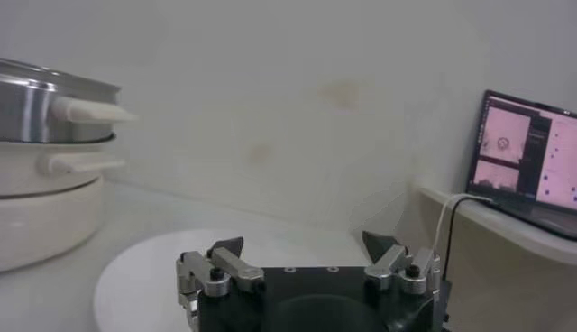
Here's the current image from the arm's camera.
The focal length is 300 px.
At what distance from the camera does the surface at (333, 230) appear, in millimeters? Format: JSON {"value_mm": 729}
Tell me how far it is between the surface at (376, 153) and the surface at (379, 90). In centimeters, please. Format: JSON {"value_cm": 14.7}
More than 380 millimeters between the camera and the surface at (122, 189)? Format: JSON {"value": true}
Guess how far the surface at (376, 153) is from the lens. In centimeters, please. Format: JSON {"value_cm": 71.5}
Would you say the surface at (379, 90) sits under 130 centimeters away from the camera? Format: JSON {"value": true}
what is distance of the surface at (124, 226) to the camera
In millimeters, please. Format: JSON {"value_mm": 489}
